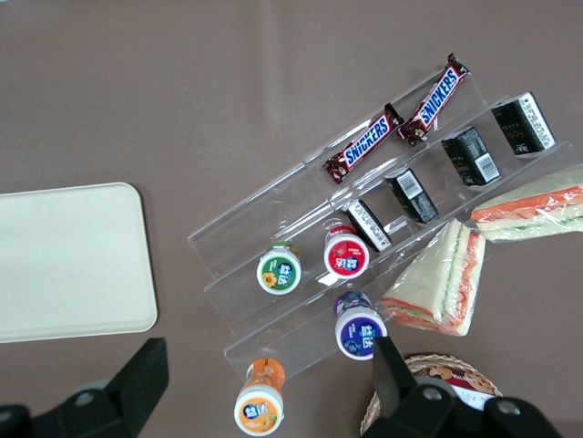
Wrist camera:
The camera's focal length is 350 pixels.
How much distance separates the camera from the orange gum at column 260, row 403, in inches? Approx. 15.4 inches.
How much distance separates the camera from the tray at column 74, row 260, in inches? Approx. 24.4 inches.
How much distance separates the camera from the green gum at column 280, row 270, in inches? Approx. 17.1 inches.
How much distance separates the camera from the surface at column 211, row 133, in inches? Approx. 23.3 inches.
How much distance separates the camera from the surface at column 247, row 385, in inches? Approx. 16.4 inches.
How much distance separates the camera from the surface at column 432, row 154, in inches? Approx. 22.5 inches.
